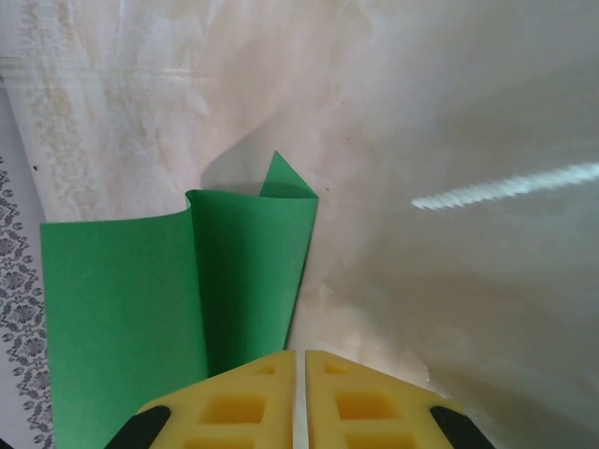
1. which of point (548, 250) and point (255, 347) does the camera see from farther away
a) point (255, 347)
b) point (548, 250)
a
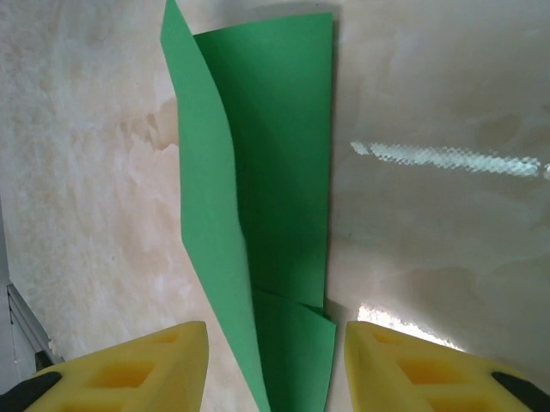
2. which of point (443, 361) and point (444, 124) does the camera see from farther away
a) point (444, 124)
b) point (443, 361)
a
